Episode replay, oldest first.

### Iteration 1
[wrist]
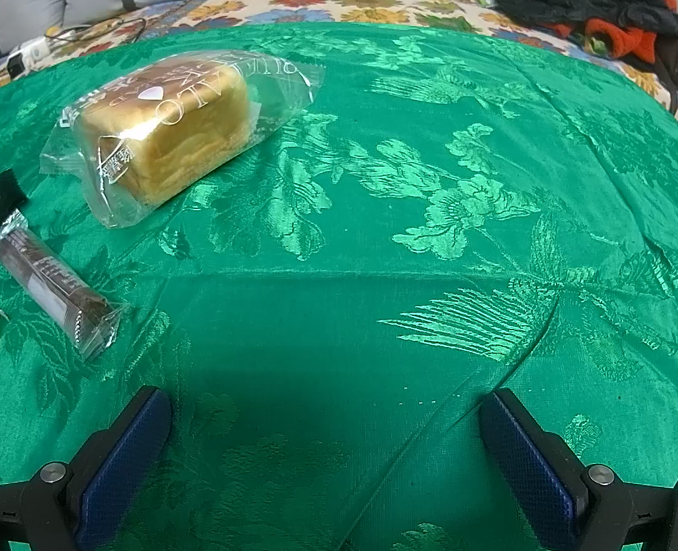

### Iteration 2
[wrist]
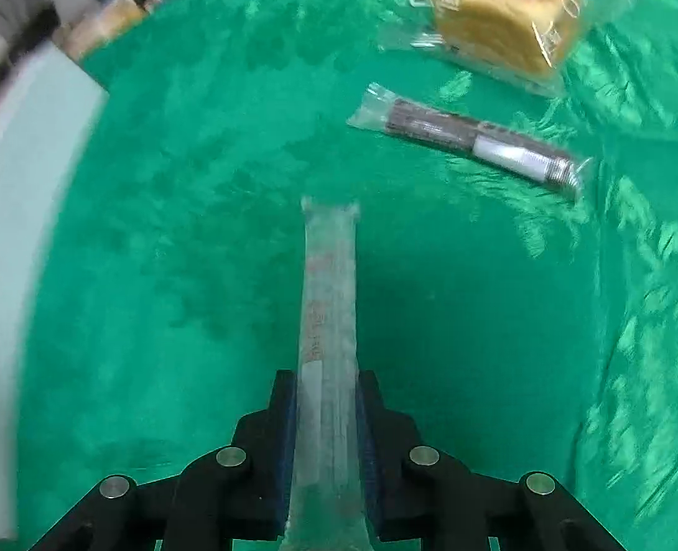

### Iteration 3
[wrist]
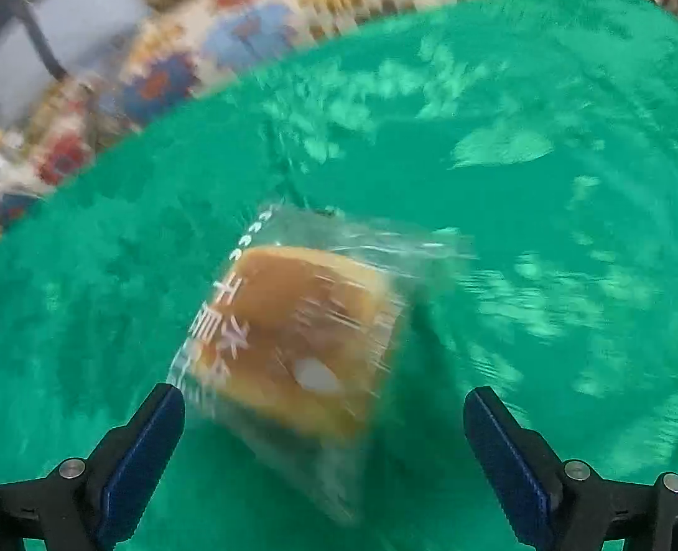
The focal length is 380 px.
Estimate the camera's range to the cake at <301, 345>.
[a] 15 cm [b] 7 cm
a
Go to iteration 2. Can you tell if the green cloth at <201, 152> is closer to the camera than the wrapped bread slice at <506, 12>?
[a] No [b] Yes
a
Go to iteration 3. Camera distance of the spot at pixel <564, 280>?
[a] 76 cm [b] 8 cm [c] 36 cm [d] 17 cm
d
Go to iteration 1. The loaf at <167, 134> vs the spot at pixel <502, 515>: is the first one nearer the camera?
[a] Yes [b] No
b
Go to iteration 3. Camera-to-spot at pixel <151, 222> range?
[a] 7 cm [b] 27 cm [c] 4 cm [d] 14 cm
b
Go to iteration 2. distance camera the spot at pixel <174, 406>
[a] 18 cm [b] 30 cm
a
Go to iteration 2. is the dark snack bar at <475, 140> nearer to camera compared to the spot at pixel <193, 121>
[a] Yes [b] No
a
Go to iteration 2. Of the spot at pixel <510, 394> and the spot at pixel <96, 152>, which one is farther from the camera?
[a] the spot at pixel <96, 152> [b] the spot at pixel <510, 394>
a
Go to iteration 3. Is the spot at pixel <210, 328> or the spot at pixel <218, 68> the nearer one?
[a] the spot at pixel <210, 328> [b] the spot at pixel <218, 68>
a
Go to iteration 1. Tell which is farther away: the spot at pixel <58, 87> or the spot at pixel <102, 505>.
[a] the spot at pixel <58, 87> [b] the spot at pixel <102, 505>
a
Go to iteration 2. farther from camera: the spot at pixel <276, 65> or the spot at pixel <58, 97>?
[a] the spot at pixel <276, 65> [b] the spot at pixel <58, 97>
b
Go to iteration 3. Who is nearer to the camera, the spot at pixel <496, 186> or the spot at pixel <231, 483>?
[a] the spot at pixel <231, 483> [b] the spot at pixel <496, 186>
a
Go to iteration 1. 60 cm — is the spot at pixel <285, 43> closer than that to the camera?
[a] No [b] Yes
b
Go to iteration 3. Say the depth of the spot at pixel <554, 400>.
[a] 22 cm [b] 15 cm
b
